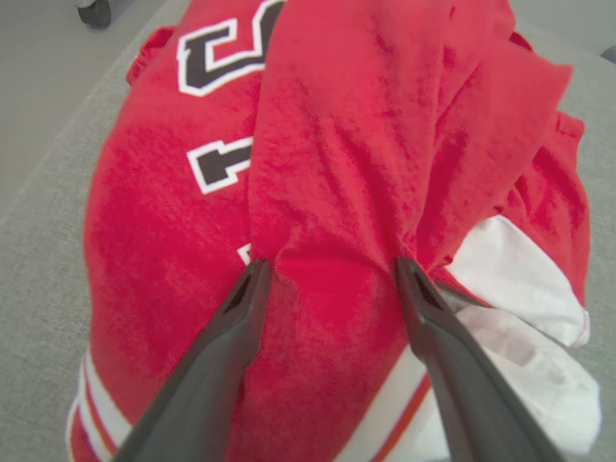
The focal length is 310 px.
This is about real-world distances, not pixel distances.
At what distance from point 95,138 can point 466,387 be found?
0.198 meters

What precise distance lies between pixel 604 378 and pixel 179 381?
0.215m

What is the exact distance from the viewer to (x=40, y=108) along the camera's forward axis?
0.633 metres

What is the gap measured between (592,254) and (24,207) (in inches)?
12.46

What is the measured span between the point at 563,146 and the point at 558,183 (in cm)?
3.9

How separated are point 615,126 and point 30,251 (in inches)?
15.80

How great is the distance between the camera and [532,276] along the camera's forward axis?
0.447 ft

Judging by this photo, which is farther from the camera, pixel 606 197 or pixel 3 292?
pixel 606 197

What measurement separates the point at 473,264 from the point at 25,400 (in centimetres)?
20.0

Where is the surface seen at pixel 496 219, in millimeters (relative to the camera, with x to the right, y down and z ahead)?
(87, -6, 138)

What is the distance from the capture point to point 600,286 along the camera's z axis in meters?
0.170

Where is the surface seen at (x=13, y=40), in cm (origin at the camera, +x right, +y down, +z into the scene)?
(-60.6, -39.2, 68.2)

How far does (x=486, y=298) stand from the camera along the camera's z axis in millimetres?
137

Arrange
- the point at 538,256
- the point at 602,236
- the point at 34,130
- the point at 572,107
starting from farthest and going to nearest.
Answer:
1. the point at 34,130
2. the point at 572,107
3. the point at 602,236
4. the point at 538,256

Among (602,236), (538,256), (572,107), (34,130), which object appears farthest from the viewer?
(34,130)

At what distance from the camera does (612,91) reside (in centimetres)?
25.7

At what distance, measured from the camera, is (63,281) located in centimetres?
14.8

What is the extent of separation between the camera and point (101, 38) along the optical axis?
707 millimetres

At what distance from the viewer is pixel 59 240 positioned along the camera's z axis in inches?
6.09

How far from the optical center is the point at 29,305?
0.144 metres

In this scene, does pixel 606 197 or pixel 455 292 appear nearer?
pixel 455 292

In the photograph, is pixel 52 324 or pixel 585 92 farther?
pixel 585 92

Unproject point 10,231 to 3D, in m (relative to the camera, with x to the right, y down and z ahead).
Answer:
(-0.139, 0.001, 0.156)
